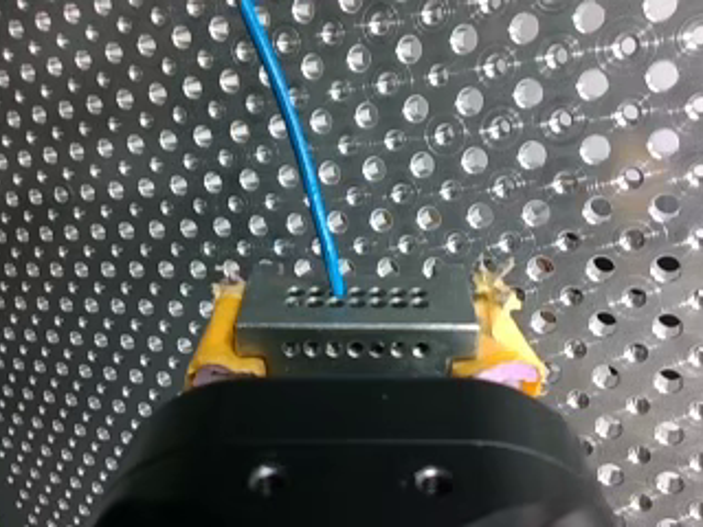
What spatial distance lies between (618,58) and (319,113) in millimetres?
108

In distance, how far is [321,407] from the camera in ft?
0.277

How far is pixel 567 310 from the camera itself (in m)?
0.234

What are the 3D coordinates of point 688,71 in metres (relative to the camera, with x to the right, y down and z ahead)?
(0.099, -0.056, 0.194)

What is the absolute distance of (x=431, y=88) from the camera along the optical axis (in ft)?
0.758

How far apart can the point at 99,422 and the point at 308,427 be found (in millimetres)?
349

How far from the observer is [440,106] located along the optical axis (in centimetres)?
23.2

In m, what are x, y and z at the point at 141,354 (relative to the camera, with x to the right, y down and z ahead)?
(-0.112, 0.049, 0.352)

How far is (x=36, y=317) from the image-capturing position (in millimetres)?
387

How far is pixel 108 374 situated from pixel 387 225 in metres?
0.206

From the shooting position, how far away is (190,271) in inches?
12.43

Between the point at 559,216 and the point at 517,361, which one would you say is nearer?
the point at 517,361

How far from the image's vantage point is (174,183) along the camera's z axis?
0.997 feet

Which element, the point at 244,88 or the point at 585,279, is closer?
the point at 585,279

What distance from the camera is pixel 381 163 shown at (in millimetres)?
250

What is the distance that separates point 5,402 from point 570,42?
40.7 centimetres

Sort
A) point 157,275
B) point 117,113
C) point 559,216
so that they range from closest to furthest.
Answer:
point 559,216 → point 117,113 → point 157,275
